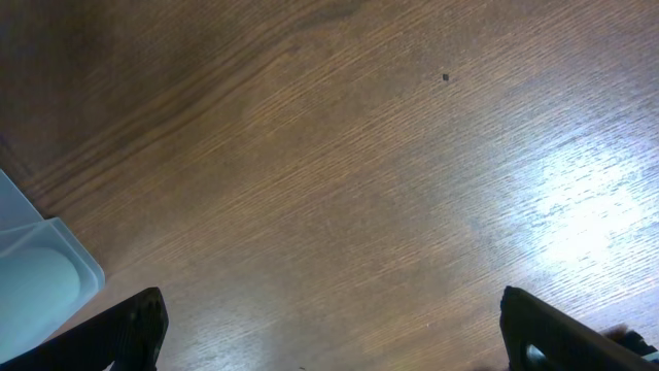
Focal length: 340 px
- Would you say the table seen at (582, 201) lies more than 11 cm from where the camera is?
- yes
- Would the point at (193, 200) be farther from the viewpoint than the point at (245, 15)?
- yes
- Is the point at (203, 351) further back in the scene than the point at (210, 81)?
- yes
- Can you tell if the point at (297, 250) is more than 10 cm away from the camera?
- yes
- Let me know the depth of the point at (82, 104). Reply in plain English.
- Its depth is about 26.0 cm.
